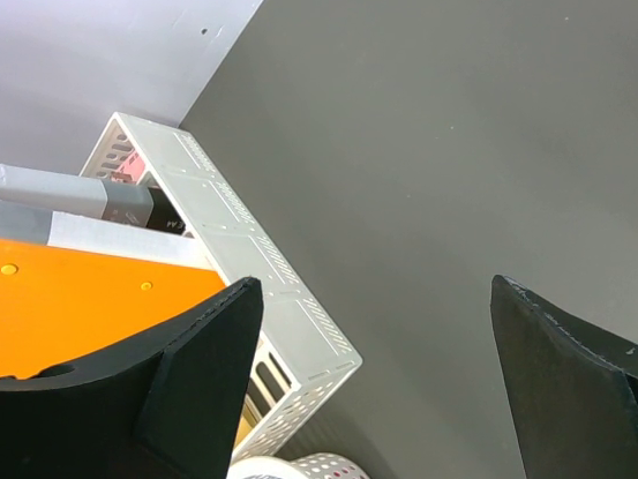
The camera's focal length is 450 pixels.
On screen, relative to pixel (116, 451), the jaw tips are higher.
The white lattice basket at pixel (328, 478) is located 10.0 inches from the end effector's fingertips.
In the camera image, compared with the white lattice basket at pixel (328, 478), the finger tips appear higher.
